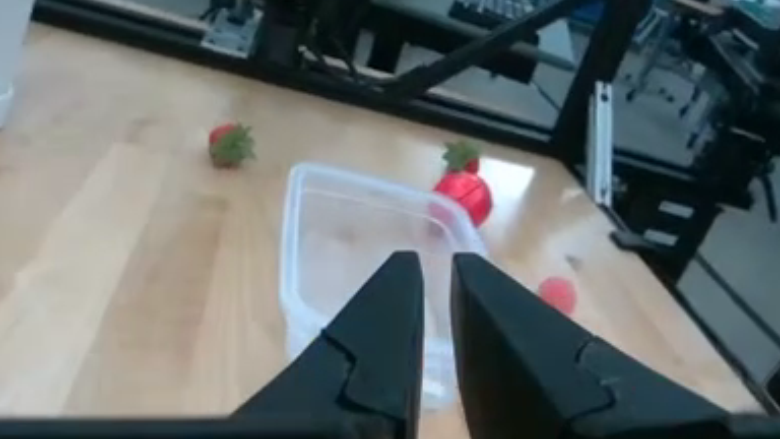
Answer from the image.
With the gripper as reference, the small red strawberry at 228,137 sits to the left.
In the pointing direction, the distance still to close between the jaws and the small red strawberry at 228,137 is thirty-eight centimetres.
